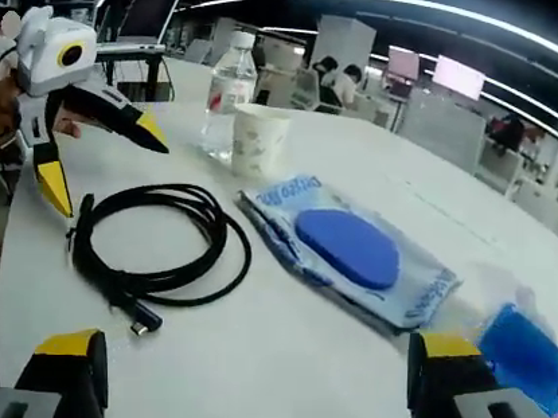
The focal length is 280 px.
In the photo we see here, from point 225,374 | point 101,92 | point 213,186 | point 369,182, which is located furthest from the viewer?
point 369,182

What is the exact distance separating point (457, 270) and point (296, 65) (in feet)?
15.893

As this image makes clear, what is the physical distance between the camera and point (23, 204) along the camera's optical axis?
194mm

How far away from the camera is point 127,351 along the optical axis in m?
0.127

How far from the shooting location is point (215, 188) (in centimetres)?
31.2

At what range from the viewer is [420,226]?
0.361 m

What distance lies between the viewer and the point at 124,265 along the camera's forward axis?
0.591ft

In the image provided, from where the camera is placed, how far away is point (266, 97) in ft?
13.976

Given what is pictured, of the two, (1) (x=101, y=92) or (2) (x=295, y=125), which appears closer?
(1) (x=101, y=92)

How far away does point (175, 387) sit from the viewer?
11.8cm

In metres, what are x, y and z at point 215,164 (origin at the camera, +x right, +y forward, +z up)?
(-0.083, 0.368, 0.059)

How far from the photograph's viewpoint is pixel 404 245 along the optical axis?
26.4 cm

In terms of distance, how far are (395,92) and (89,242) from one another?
12.983 feet

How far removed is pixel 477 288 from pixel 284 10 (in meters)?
5.267

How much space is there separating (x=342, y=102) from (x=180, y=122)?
9.628 ft

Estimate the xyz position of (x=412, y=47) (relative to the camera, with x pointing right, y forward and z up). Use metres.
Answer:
(2.159, 3.632, 2.511)

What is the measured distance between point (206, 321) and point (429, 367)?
0.130 meters

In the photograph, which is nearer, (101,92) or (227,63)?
(101,92)

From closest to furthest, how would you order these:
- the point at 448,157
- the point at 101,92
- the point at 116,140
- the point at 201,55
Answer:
the point at 101,92
the point at 116,140
the point at 448,157
the point at 201,55

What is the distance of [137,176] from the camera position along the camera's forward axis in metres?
0.295

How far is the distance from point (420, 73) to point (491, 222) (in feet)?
12.195

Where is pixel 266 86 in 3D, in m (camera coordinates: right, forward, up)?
(-0.163, 4.292, 1.964)

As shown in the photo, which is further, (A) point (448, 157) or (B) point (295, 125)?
(A) point (448, 157)
